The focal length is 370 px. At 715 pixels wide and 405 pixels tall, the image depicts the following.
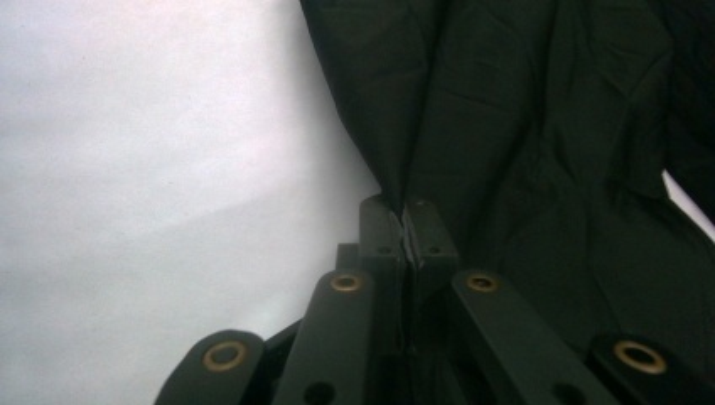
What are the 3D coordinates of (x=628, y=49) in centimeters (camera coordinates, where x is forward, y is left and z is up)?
(20.1, -15.0, 8.5)

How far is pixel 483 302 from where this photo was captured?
0.07 meters

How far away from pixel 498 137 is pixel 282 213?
0.314 ft

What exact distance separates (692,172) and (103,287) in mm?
269

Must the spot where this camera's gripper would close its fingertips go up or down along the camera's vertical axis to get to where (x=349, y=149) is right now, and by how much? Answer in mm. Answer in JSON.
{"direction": "up", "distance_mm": 26}

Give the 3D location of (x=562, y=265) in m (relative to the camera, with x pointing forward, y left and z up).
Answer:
(0.155, -0.087, -0.027)

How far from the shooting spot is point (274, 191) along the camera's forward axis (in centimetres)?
12.0

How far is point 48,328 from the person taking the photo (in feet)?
0.29

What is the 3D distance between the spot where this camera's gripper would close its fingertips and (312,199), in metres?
0.03

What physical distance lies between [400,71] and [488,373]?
4.29 inches

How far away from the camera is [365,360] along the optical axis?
0.05 meters

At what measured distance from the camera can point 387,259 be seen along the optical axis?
0.08 meters

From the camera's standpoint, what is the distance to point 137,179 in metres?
0.11

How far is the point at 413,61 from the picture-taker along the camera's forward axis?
0.14m

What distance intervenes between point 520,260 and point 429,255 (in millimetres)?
86

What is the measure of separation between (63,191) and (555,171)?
0.615ft

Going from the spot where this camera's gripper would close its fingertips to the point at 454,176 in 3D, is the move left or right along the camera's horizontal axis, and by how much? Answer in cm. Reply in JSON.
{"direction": "right", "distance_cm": 2.6}

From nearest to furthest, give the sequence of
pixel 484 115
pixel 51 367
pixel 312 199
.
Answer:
pixel 51 367, pixel 312 199, pixel 484 115

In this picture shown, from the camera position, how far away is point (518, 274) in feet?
0.46

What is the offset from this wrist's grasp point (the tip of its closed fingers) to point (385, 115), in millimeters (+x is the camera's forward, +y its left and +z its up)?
(6, 1, 36)

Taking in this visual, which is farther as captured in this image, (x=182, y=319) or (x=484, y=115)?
(x=484, y=115)

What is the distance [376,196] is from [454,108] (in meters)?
0.06

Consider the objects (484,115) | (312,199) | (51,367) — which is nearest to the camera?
(51,367)

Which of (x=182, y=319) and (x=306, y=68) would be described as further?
(x=306, y=68)

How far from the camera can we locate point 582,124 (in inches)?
7.12

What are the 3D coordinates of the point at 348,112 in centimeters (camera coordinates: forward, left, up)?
(12.1, 0.3, 3.0)
